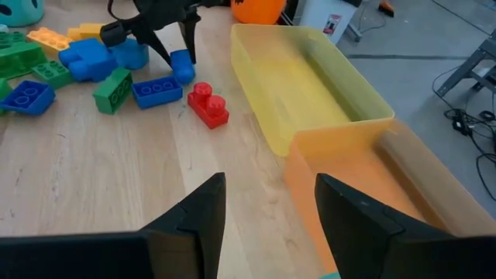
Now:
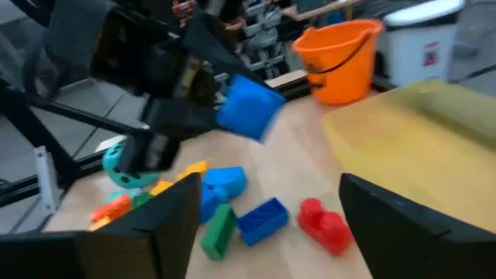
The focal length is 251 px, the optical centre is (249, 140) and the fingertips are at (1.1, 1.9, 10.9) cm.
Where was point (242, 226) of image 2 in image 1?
[137, 90]
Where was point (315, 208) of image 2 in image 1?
[206, 90]
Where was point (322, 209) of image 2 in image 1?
[210, 92]
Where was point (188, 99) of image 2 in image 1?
out of view
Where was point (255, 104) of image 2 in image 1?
out of view
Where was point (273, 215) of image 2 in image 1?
[169, 89]
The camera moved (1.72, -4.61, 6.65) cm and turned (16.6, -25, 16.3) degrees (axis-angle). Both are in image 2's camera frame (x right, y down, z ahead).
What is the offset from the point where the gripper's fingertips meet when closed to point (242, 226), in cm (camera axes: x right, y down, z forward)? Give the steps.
Match in image 1: (137, 90)
Lens distortion: small
Without the rotation = (137, 90) rotated by (-16.6, 25, -16.3) degrees = (254, 180)
Parallax in y = 180 - 226 = -46 px
Pixels from centre = 180 - 140 = 40 px
Depth = (focal length * move down - pixels from centre * move ahead) / parallax = (251 * (-4.61) - 40 * 6.65) / (-46) = (-1157.11 - 266) / (-46) = -1423.11 / (-46) = 30.9 cm
Right of the camera = (x - centre x) * depth / focal length = (242 - 249) * 30.9 / 251 = -0.9 cm
Down from the camera = (y - centre y) * depth / focal length = (226 - 140) * 30.9 / 251 = 10.6 cm
Offset = (right, down, depth) - fingertips = (-0.9, 10.6, 30.9) - (1.1, 1.9, 10.9) = (-2.0, 8.7, 20.0) cm
If I closed now, would that point be between the fingertips? no
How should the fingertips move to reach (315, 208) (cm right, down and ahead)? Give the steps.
Match in image 1: (206, 90)
Lens distortion: small
Without the rotation = (206, 90) rotated by (-16.6, 25, -16.3) degrees = (315, 162)
Parallax in y = 162 - 208 = -46 px
Pixels from centre = 162 - 140 = 22 px
Depth = (focal length * move down - pixels from centre * move ahead) / parallax = (251 * (-4.61) - 22 * 6.65) / (-46) = (-1157.11 - 146.3) / (-46) = -1303.41 / (-46) = 28.3 cm
Right of the camera = (x - centre x) * depth / focal length = (315 - 249) * 28.3 / 251 = 7.4 cm
Down from the camera = (y - centre y) * depth / focal length = (208 - 140) * 28.3 / 251 = 7.7 cm
Offset = (right, down, depth) - fingertips = (7.4, 7.7, 28.3) - (1.1, 1.9, 10.9) = (6.3, 5.8, 17.4) cm
If I closed now, would that point be between the fingertips? no
